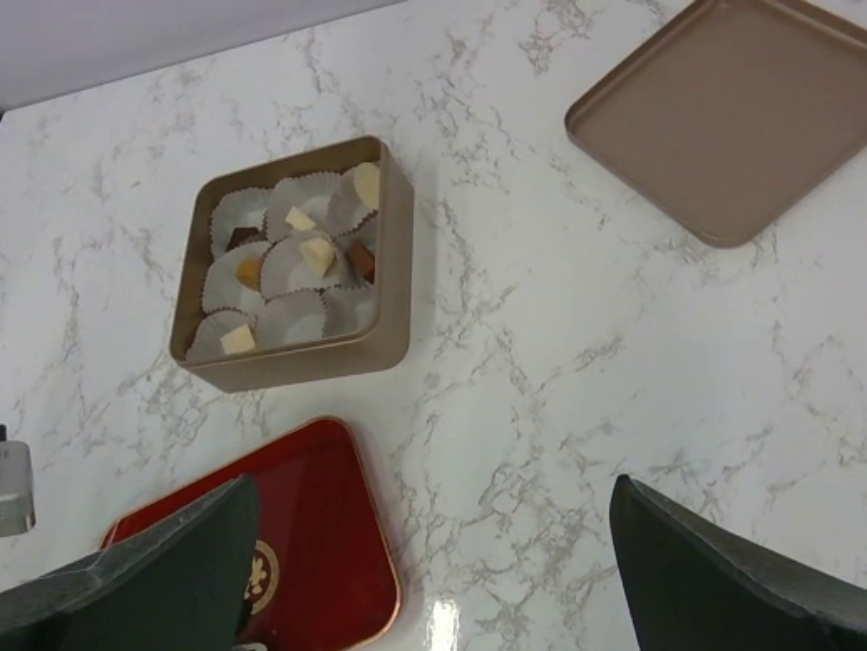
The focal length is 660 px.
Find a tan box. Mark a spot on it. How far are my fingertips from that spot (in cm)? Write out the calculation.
Where the fingertips would meet: pixel (430, 495), depth ~ 14.9 cm
Tan box: pixel (377, 347), depth ~ 48.0 cm
Forward = object depth - fingertip depth = 48.0 - 14.9 = 33.1 cm
Right of the fingertips ~ -4.3 cm
Down from the fingertips ~ -6.2 cm
Total distance = sqrt(forward**2 + right**2 + down**2) = sqrt(33.1**2 + (-4.3)**2 + (-6.2)**2) = 33.9 cm
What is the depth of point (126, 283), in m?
0.656
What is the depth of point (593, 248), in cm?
48.3
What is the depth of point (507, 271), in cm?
50.1
